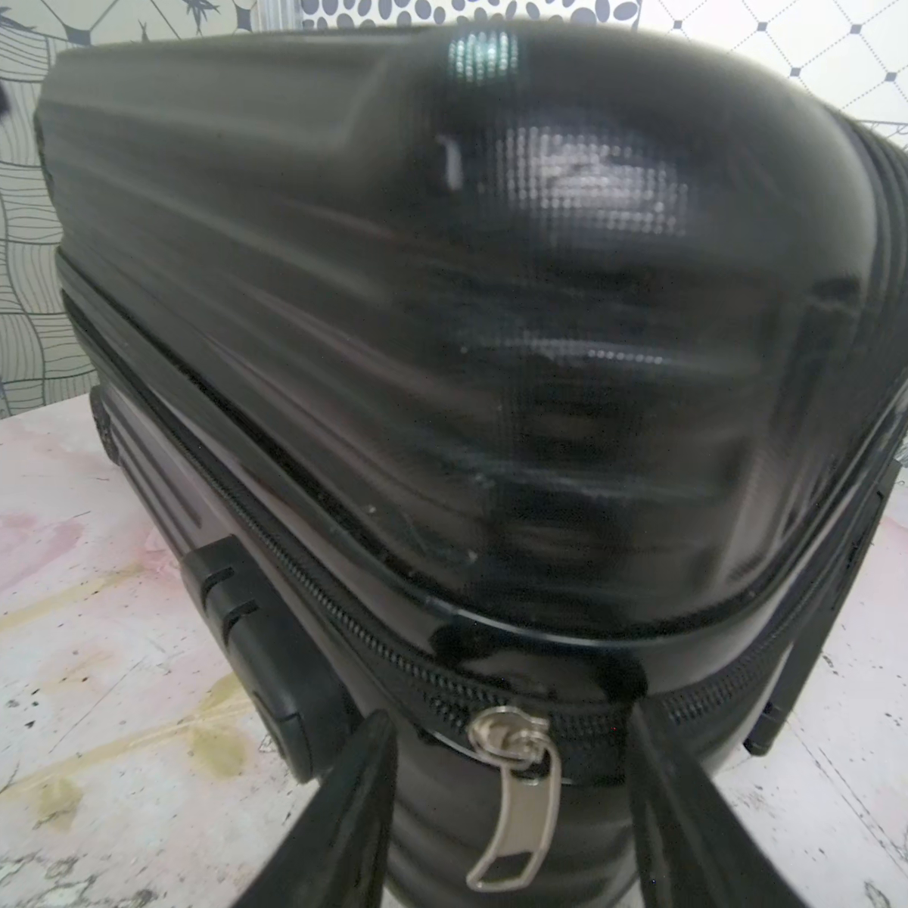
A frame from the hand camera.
Should the gripper go up or down in the onboard camera view so it's aimed squarely at the suitcase at (508, 297)? -> up
